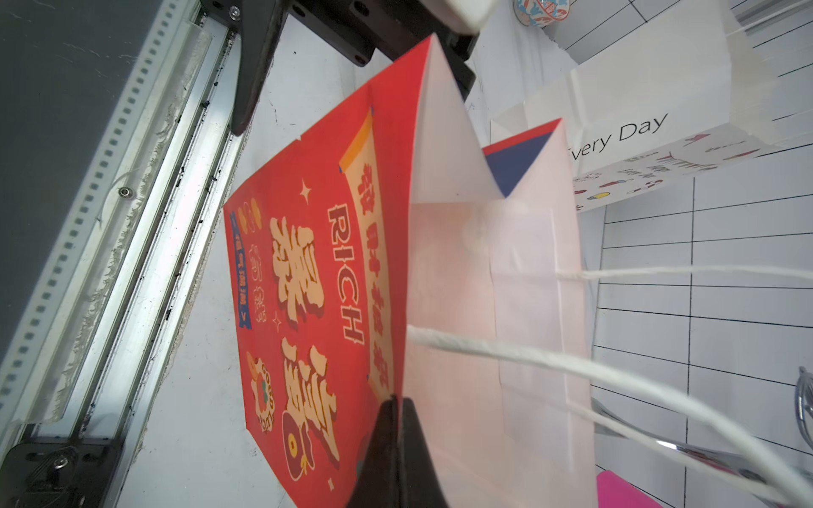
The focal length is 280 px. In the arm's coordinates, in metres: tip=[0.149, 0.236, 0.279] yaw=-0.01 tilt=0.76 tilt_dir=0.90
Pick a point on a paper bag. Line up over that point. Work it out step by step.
Paper bag: pixel (379, 235)
Going straight down, the gripper lands at: (279, 323)
Error right in the image: about -0.013 m, ignoring height (the point only appears right of the landing spot because of the viewpoint)
Error up in the image: about 0.055 m
Image right, in the arm's axes = (cos(yaw), sin(yaw)) = (cos(-0.01), sin(-0.01)) = (1.000, -0.010)
Image up, in the arm's axes = (-sin(yaw), cos(yaw)) = (0.010, 1.000)
Move = error right * image right + error up * image up = -0.013 * (1.000, -0.010) + 0.055 * (0.010, 1.000) = (-0.012, 0.055) m
New position = tip + move = (0.149, 0.236) + (-0.012, 0.055) = (0.137, 0.291) m
Distance to move = sqrt((-0.012)^2 + 0.055^2) = 0.056 m
Already lined up (within 0.02 m)? 0.056 >= 0.02, so no
